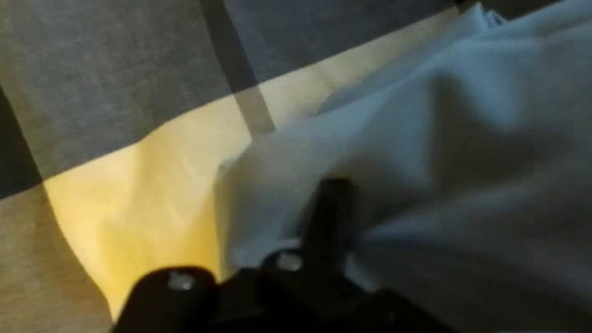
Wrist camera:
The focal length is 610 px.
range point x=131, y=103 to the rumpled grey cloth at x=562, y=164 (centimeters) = 14.3
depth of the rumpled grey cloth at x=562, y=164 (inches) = 5.5
